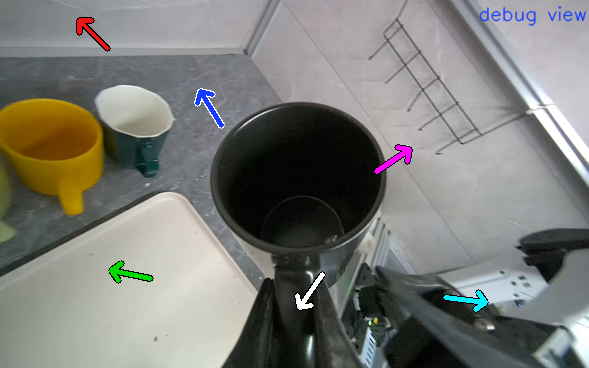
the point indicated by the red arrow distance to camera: 371 mm
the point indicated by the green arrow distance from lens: 281 mm
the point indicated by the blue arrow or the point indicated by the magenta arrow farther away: the point indicated by the magenta arrow
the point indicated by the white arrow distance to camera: 74 mm
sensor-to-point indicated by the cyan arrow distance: 344 mm
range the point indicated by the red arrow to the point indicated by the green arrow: 416 mm
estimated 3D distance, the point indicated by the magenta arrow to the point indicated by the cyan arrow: 387 mm
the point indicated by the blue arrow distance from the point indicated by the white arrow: 558 mm
